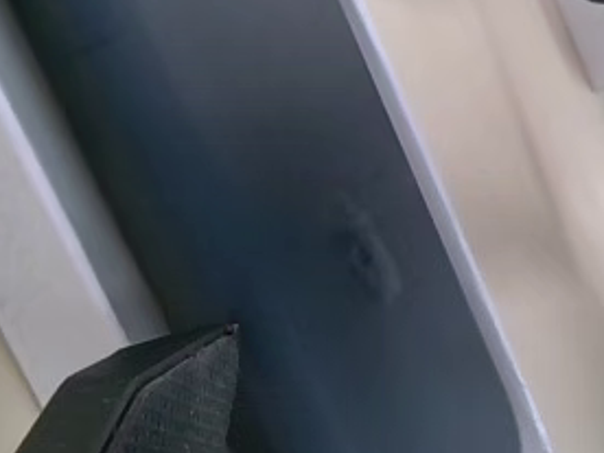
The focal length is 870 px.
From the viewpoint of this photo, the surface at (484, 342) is 18.8 cm away.
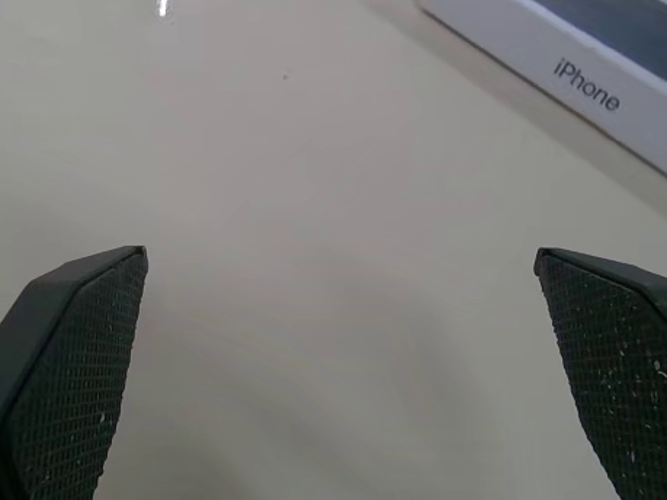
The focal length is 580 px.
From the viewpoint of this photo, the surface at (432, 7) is 27.7 cm away.
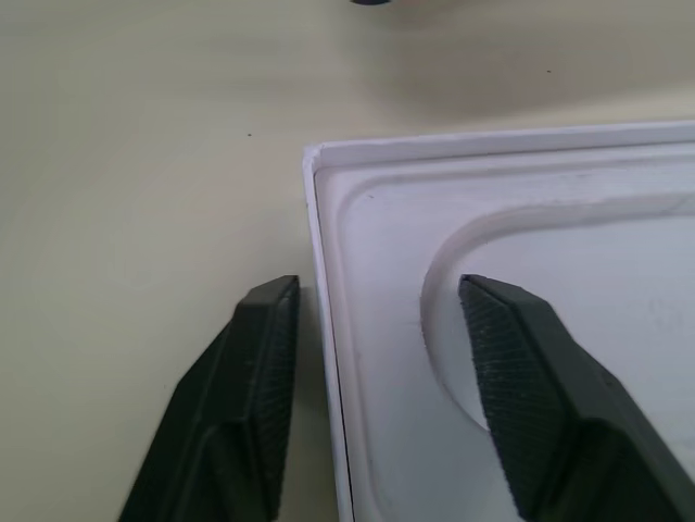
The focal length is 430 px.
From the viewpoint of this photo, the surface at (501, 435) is 7.6 cm away.
